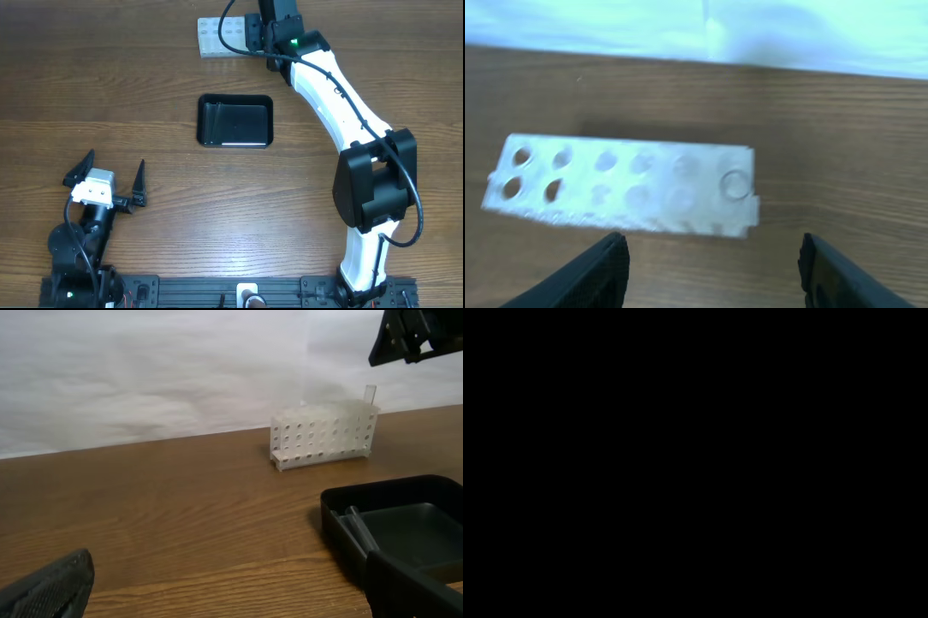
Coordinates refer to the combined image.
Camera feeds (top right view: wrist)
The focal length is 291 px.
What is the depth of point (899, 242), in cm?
26.7
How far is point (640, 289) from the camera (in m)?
0.257
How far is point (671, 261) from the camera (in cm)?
26.5
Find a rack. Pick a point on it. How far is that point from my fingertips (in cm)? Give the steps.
Where the fingertips would meet: pixel (713, 251), depth ≈ 9.9 cm
Rack: pixel (622, 180), depth ≈ 19.6 cm
Ahead = object depth - fingertip depth = 19.6 - 9.9 = 9.7 cm
Right of the fingertips ≈ -6.1 cm
Down from the fingertips ≈ -1.8 cm
Straight-line distance = √(ahead² + right² + down²) = √(9.7² + (-6.1)² + (-1.8)²) = 11.6 cm
